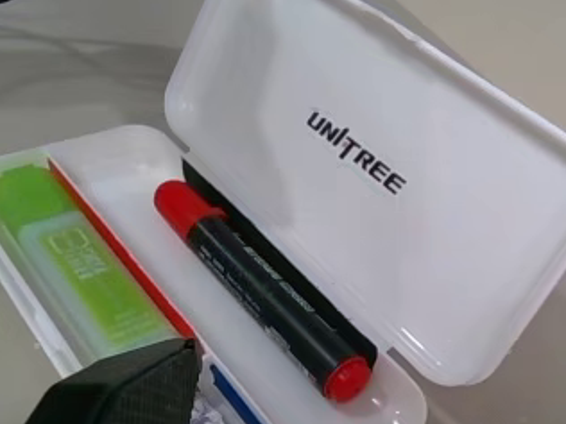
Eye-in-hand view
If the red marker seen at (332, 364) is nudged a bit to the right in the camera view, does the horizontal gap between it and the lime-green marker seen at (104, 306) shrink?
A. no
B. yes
A.
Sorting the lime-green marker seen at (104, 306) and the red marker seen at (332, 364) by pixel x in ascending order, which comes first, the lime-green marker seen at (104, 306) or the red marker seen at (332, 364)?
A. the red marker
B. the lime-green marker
B.
